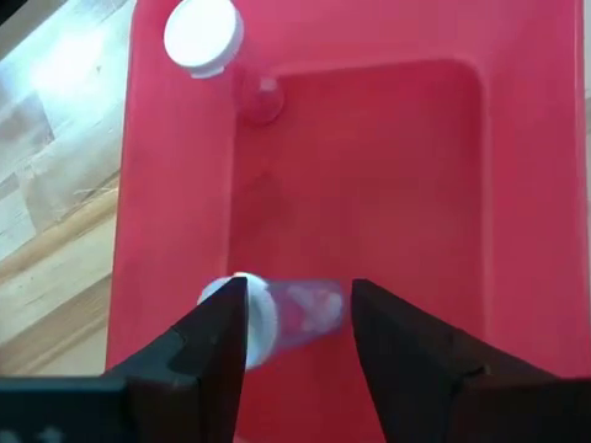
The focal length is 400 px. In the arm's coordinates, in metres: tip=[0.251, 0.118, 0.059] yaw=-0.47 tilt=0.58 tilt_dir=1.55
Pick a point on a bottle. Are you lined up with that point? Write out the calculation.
Bottle: pixel (280, 319)
Going straight down, the gripper lands at: (315, 294)
Error right in the image ≈ -0.004 m
Error up in the image ≈ -0.007 m
Image right, in the arm's axes = (cos(yaw), sin(yaw)) = (cos(-0.47), sin(-0.47)) = (0.892, -0.453)
Image up, in the arm's axes = (-sin(yaw), cos(yaw)) = (0.453, 0.892)
Move = error right × image right + error up × image up = -0.004 × (0.892, -0.453) + (-0.007) × (0.453, 0.892) = (-0.007, -0.004) m
New position = tip + move = (0.251, 0.118) + (-0.007, -0.004) = (0.244, 0.114) m
Length of the move = √((-0.007)² + (-0.004)²) = 0.008 m
Lined up (within 0.02 m)? 0.008 < 0.02, so yes
